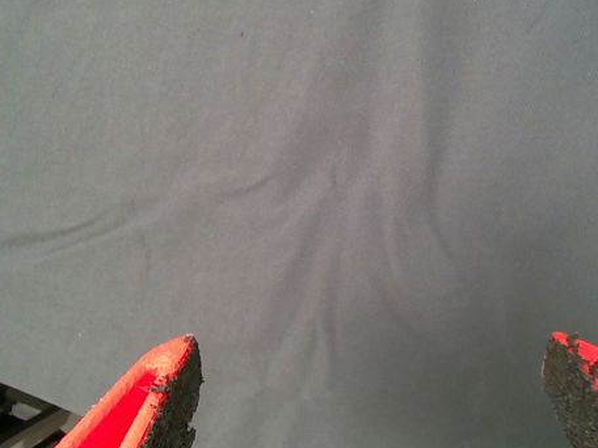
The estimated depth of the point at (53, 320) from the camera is 23.7 centimetres.
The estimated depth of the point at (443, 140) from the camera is 20.0 centimetres.
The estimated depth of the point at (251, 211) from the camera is 21.6 centimetres.
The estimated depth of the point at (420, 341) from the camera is 21.6 centimetres.
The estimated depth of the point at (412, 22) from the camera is 19.3 centimetres.
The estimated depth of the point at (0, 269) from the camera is 23.5 centimetres.
